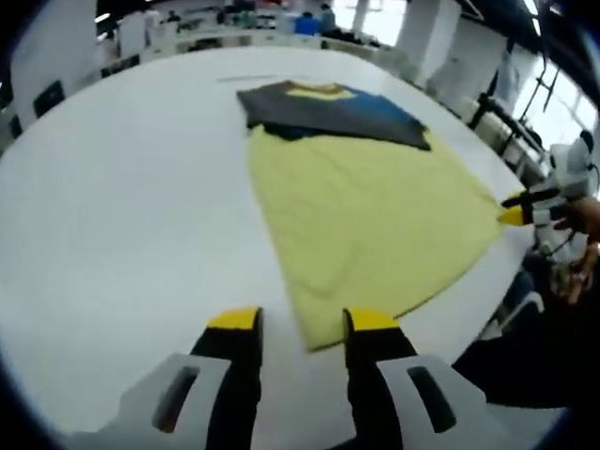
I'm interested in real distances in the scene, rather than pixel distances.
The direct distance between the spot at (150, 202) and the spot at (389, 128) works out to 35 cm.
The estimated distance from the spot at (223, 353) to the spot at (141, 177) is 20 cm.
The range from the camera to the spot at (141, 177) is 18 cm.
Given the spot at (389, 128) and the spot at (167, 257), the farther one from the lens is the spot at (389, 128).
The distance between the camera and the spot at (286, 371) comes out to 11 cm.
